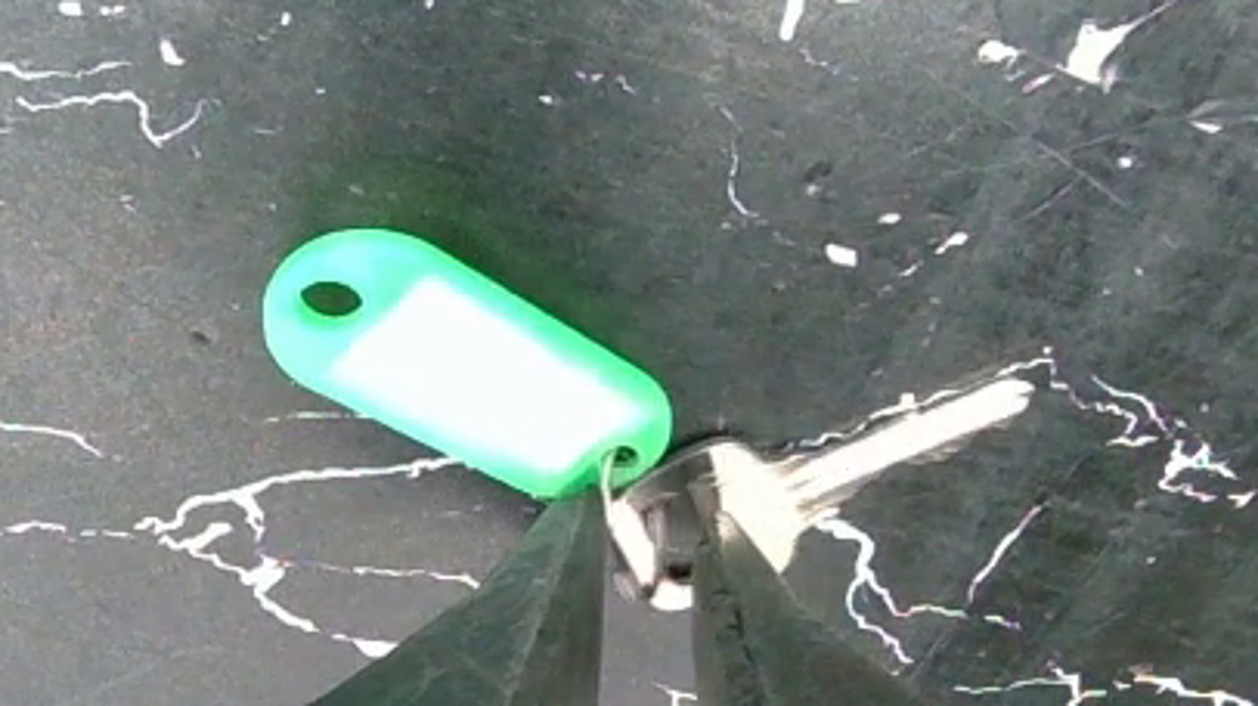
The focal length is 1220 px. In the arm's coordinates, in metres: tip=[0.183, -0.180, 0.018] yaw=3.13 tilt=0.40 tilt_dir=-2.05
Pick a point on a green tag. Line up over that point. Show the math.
Green tag: at (395, 329)
Going straight down, the gripper lands at: (635, 530)
Offset right in the image ≈ -0.025 m
Offset up in the image ≈ 0.034 m
Image right, in the arm's axes = (cos(yaw), sin(yaw)) = (cos(3.13), sin(3.13)) = (-1.000, 0.012)
Image up, in the arm's axes = (-sin(yaw), cos(yaw)) = (-0.012, -1.000)
Move = offset right * image right + offset up * image up = -0.025 * (-1.000, 0.012) + 0.034 * (-0.012, -1.000) = (0.025, -0.034) m
Target = tip + move = (0.183, -0.180) + (0.025, -0.034) = (0.208, -0.214) m
Length of the move = sqrt(0.025^2 + (-0.034)^2) = 0.042 m
Lined up to begin with (within 0.02 m)? 0.042 >= 0.02, so no
